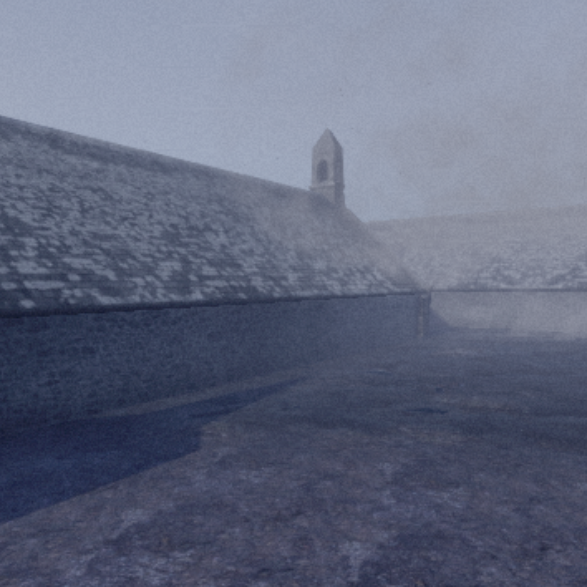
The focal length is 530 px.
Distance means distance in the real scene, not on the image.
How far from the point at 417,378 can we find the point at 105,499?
43.4ft

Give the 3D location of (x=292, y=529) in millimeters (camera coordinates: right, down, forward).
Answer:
(-11, 3337, 7091)

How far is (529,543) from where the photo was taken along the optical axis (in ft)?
22.3

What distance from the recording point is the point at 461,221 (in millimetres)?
47177

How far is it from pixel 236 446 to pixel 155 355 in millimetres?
5591

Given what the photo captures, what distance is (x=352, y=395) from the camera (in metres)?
16.1

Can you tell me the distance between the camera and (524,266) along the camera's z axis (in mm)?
40191

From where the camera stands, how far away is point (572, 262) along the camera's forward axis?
38.6m

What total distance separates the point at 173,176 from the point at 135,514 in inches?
729

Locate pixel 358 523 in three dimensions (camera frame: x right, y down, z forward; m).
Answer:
(0.95, 3.33, 7.33)

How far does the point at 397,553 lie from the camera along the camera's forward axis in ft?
21.3

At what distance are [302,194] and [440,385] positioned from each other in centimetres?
1828

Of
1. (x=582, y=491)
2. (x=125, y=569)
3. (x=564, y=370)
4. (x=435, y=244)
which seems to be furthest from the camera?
(x=435, y=244)

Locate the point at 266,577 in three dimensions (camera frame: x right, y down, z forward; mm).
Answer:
(-320, 3356, 5845)

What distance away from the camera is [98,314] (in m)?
13.9

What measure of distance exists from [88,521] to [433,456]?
6536mm

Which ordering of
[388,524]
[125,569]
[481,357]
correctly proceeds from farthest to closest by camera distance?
[481,357], [388,524], [125,569]

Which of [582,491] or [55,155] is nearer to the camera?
[582,491]

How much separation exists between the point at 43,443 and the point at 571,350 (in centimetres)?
2478

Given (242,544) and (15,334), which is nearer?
(242,544)

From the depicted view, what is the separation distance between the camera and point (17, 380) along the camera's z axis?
1196 cm

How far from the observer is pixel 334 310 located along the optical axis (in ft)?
79.8
